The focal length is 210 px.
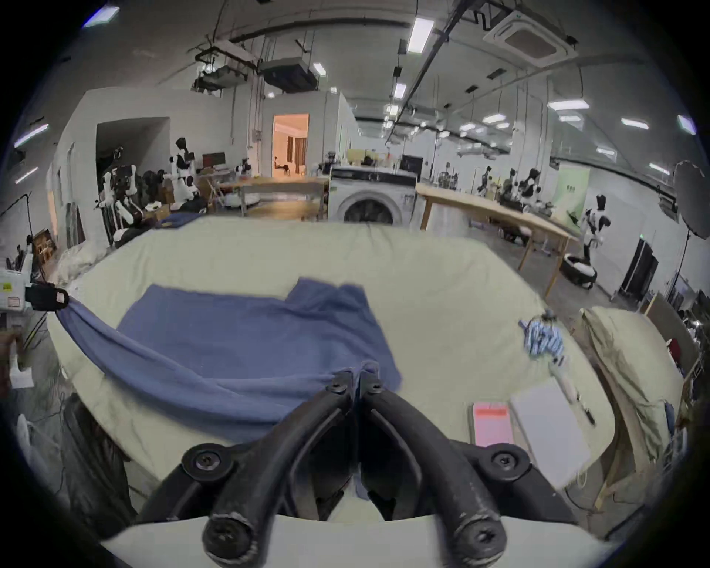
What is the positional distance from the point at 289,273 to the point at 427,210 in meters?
1.182

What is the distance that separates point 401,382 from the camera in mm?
315

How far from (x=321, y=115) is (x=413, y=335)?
6.580m

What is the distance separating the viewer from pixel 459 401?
285mm

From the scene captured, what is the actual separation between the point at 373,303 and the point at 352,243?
0.360 meters

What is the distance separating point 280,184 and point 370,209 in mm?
714

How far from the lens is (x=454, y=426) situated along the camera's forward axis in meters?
0.248

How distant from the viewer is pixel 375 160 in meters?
5.045

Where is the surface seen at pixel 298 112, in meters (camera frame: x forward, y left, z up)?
(4.619, 1.637, 4.961)

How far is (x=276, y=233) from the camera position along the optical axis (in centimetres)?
83.9

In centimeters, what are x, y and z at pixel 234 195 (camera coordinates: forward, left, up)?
(331.4, 225.7, 166.6)

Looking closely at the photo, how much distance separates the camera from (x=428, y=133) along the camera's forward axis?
594.8cm

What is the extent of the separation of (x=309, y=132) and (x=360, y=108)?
2.624 m

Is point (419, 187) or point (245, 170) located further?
point (245, 170)

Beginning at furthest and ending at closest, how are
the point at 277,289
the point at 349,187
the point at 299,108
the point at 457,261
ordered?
the point at 299,108 → the point at 349,187 → the point at 457,261 → the point at 277,289

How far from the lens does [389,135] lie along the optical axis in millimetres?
6335

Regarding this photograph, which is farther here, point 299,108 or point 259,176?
point 299,108

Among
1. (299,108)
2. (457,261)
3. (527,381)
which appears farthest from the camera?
(299,108)

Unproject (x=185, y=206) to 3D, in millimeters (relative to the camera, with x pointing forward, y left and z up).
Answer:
(2654, 2887, 1320)

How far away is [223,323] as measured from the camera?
0.373 m

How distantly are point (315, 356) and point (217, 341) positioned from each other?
19.5cm

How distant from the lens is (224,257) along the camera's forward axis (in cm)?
62.8

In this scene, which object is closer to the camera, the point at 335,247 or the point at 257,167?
the point at 335,247
